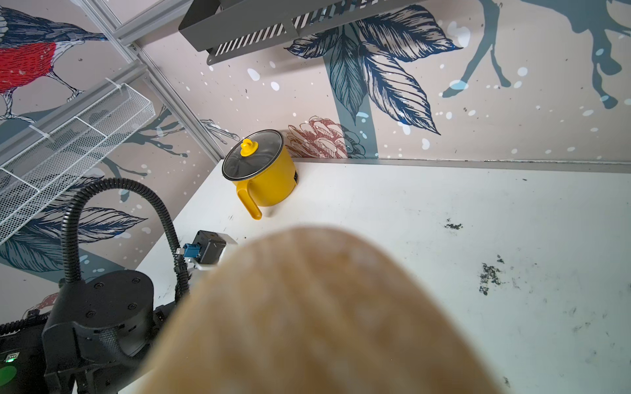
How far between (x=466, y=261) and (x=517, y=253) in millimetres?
74

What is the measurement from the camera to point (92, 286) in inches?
8.01

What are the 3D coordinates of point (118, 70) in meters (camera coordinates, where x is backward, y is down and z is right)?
(-0.612, -0.320, -0.541)

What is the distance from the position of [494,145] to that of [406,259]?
296 millimetres

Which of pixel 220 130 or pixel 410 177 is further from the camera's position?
pixel 220 130

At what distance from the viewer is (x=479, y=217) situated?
1.313ft

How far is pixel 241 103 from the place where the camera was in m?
0.66

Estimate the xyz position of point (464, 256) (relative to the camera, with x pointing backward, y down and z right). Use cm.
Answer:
(-37.2, 9.7, 25.3)

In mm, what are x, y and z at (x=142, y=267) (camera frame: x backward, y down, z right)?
(-638, 195, -495)

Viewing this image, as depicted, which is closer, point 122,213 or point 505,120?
point 505,120

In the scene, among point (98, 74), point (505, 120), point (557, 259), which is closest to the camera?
point (557, 259)

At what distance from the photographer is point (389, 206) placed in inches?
18.76

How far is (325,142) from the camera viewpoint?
637 mm

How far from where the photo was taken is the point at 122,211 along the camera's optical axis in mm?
665

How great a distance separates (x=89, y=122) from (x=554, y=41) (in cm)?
94.3

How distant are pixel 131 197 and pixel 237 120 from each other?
0.39 m

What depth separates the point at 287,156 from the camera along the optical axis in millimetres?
570

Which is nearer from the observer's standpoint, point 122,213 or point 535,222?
point 535,222

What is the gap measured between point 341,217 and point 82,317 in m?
0.41

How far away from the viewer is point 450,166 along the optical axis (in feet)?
1.59

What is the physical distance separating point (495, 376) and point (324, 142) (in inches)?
21.32

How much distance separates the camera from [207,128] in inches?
31.99

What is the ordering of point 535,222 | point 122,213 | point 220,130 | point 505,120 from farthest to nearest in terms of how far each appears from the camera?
point 220,130
point 122,213
point 505,120
point 535,222
